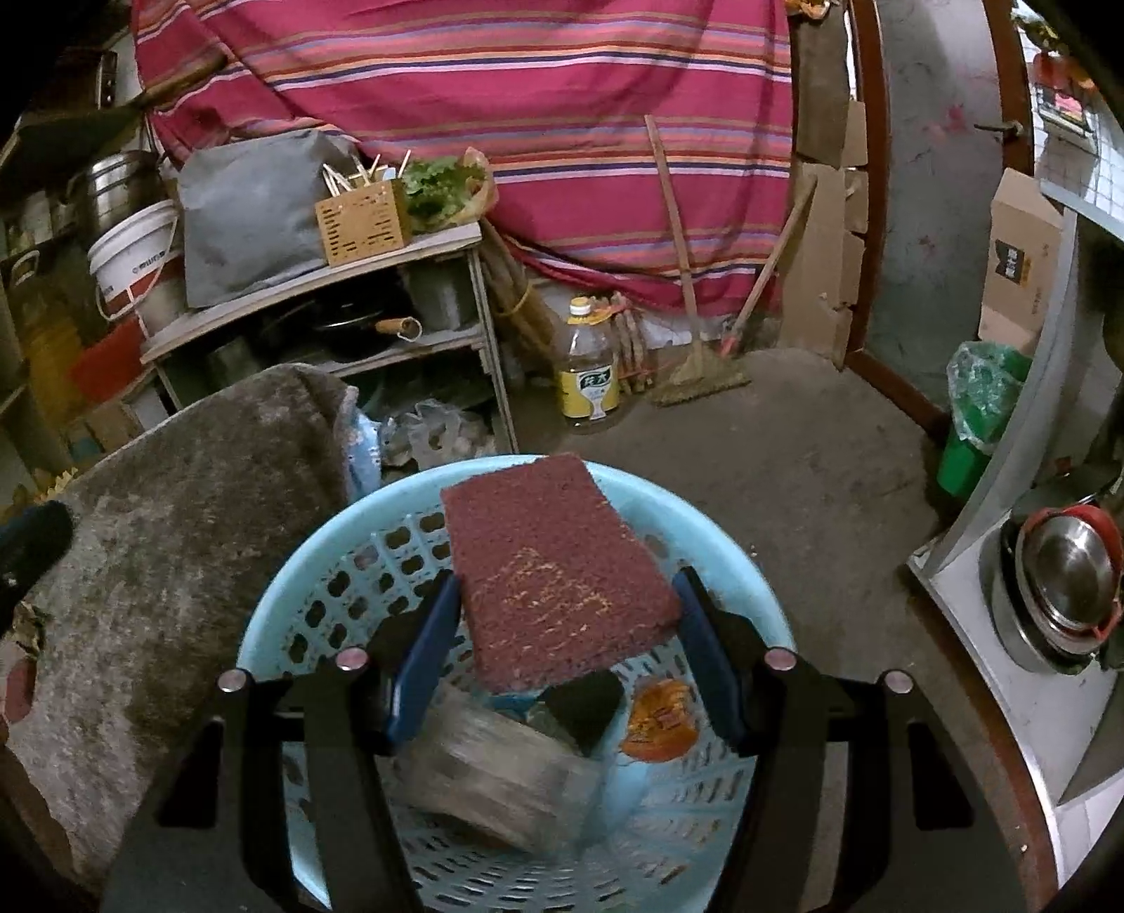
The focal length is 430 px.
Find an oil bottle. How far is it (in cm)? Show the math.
Location: (587, 356)
Edges: (582, 297), (590, 429)
Apparent span = √((590 - 582)² + (429 - 297)²) = 132 px
True span ≈ 32.8 cm
Distance = focal length · true span / apparent span = 430 · 32.8 / 132 = 106.8 cm
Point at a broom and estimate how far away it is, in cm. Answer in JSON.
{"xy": [704, 372], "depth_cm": 118.3}
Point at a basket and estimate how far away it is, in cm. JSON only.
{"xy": [364, 220], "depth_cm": 60.0}
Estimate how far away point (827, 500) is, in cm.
84.5
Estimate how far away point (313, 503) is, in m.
0.286
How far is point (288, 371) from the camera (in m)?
0.418
